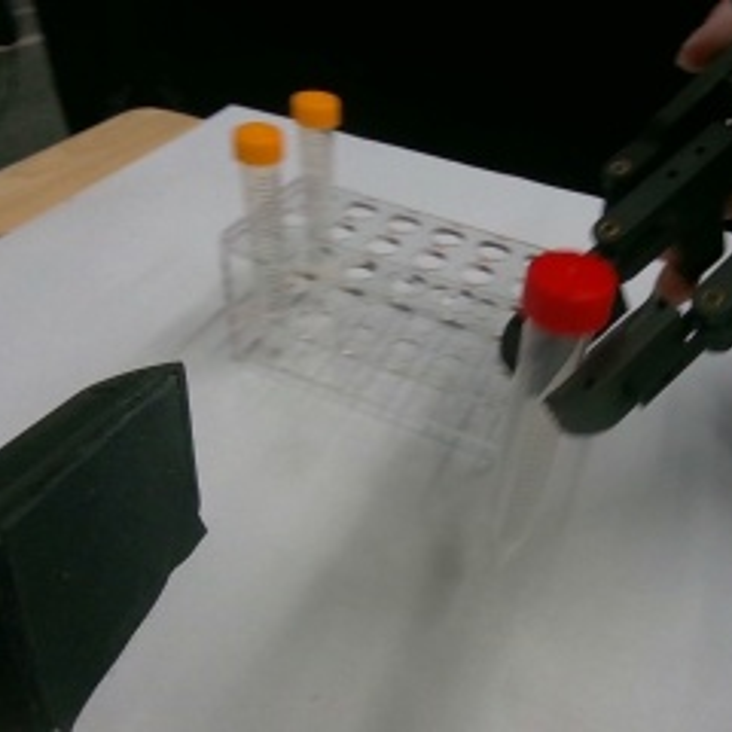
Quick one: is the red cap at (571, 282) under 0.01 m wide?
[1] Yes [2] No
2
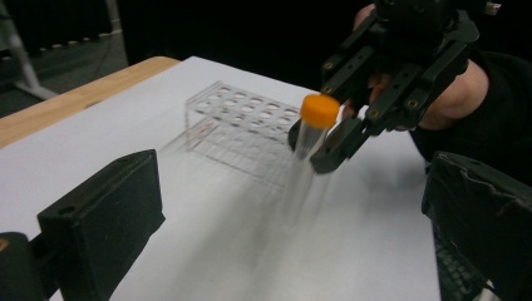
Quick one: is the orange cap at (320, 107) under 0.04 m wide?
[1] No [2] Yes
2
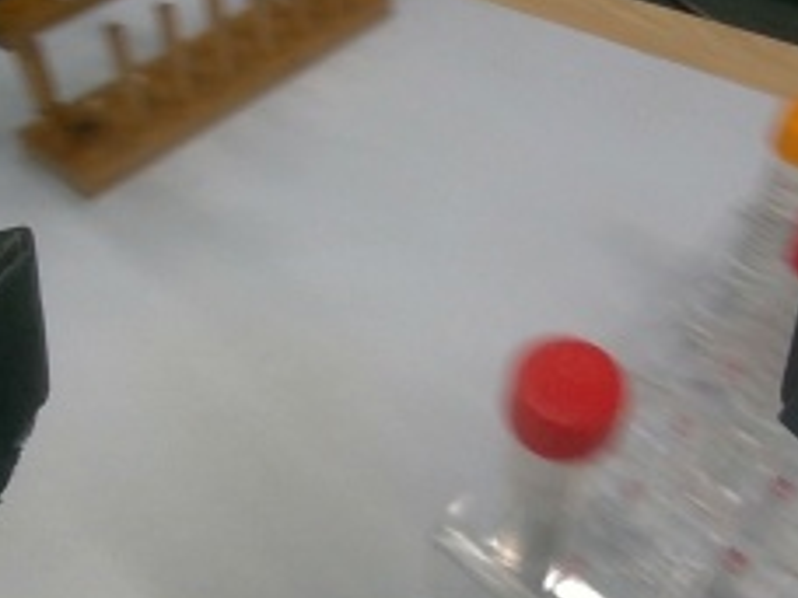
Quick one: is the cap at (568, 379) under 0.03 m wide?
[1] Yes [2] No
1
